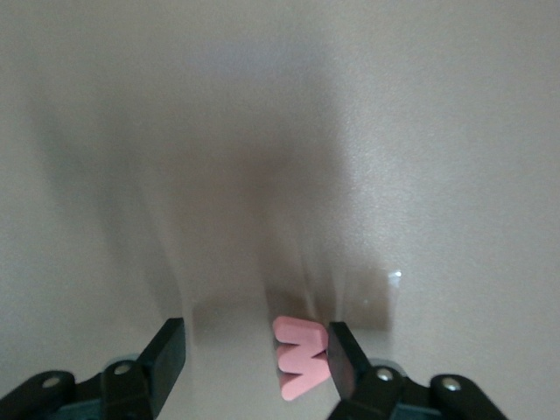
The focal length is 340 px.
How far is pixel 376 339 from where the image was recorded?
0.157 m

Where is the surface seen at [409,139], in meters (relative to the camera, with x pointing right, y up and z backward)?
(0.054, 0.030, -0.143)

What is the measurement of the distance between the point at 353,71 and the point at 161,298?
0.131 metres

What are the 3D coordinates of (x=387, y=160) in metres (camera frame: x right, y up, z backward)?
(0.045, 0.022, -0.145)

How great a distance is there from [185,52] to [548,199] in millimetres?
168

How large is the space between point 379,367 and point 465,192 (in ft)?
0.275

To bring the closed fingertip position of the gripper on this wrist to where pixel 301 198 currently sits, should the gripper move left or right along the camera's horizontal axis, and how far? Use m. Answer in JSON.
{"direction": "right", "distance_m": 0.019}

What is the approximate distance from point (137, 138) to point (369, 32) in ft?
0.351

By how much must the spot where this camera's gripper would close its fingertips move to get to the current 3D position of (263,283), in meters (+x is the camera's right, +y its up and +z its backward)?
(0.002, 0.027, 0.010)

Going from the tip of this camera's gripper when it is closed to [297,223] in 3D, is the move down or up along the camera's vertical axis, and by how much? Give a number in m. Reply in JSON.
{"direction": "up", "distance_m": 0.054}

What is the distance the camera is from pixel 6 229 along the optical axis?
153 mm

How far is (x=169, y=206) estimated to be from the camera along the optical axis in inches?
5.90

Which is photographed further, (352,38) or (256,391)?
(256,391)

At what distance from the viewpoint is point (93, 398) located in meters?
0.105

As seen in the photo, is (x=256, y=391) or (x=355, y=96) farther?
(x=256, y=391)

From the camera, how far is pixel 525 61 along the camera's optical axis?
0.138 m

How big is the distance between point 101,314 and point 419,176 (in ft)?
0.519

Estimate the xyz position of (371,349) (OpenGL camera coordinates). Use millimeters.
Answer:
(42, -65, -158)

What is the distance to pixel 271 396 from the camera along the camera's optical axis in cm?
16.2

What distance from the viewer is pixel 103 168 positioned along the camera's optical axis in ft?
0.486

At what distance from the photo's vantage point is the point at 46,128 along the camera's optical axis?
0.146 m

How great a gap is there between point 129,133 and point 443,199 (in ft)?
0.455

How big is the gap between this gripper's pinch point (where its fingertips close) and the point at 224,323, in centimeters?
1.9

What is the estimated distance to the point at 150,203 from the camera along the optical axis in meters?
0.150
